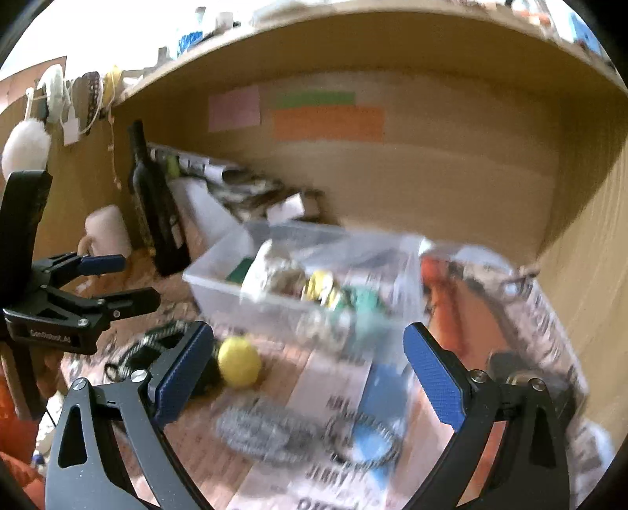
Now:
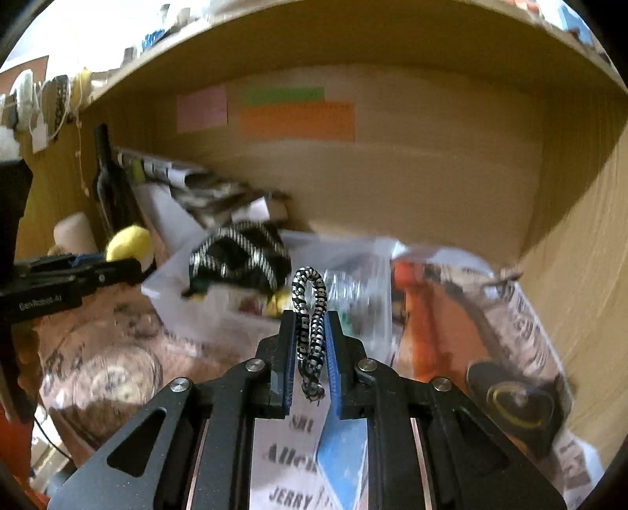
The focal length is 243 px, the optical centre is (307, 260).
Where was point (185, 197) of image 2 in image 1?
[221, 193]
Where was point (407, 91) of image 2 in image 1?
[432, 96]
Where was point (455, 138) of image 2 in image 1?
[477, 141]
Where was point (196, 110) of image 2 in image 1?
[228, 110]
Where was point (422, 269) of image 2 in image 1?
[446, 266]
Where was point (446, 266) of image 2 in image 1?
[468, 264]
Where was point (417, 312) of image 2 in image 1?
[442, 305]
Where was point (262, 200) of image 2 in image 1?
[296, 197]
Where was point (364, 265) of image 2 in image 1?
[392, 260]
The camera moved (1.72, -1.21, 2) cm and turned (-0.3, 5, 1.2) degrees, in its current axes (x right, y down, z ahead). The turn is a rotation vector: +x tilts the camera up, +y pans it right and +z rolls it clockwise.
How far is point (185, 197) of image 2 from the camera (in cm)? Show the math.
In image 1: (221, 193)
Lens distortion: too large to triangulate
Depth ~ 35.2 cm
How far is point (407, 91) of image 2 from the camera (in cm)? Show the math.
In image 1: (432, 96)
Lens distortion: too large to triangulate
Depth ~ 26.3 cm
